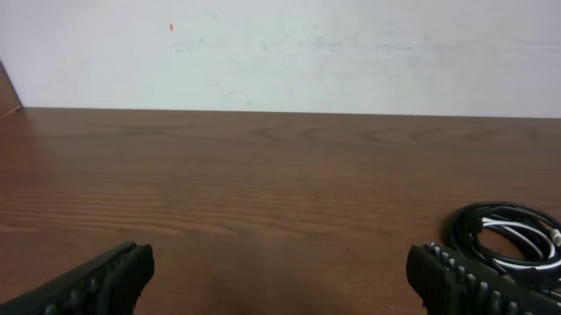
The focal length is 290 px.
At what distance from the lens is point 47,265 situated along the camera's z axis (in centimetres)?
28.0

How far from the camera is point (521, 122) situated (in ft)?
1.927

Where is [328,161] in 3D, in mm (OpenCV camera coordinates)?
(73, 6, 451)

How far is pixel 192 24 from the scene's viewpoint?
53.2 cm

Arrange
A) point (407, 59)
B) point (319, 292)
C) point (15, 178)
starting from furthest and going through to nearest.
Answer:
1. point (407, 59)
2. point (15, 178)
3. point (319, 292)

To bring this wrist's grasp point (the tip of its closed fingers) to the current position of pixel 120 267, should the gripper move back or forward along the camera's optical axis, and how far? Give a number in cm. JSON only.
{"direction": "back", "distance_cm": 2.0}

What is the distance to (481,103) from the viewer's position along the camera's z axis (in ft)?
2.018

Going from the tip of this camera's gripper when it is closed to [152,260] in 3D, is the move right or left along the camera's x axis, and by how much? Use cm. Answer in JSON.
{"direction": "left", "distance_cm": 4.3}

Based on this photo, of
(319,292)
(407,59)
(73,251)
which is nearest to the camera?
(319,292)

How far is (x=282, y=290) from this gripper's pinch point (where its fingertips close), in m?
0.190

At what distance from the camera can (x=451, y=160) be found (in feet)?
1.509

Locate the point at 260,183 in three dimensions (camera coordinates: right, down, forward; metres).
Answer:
(-0.030, 0.036, 0.399)

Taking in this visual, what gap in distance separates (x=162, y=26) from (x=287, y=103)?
0.283 metres

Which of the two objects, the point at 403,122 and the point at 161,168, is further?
the point at 403,122

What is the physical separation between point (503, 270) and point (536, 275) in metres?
0.027

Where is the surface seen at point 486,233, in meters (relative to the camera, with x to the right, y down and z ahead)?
(0.236, 0.088, 0.326)

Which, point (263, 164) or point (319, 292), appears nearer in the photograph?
point (319, 292)

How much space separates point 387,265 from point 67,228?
1.163 feet

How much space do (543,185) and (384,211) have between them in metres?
0.254

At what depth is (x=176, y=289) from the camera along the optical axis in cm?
26.1

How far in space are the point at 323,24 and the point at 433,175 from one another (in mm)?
333

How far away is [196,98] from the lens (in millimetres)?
607

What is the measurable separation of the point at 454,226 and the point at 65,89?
2.436 feet

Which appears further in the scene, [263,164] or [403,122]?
[403,122]

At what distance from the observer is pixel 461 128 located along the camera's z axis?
56.2cm

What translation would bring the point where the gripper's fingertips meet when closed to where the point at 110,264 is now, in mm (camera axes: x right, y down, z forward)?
(-44, -6, -21)

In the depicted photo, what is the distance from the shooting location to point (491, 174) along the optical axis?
1.405ft
